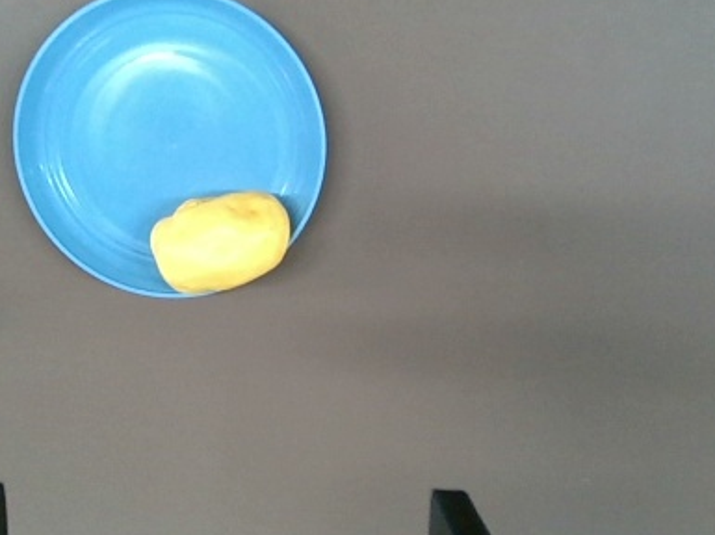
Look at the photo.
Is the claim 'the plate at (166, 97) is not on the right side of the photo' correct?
Yes
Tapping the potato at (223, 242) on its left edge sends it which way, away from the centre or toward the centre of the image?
Toward the centre
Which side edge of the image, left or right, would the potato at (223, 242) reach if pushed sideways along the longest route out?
Right
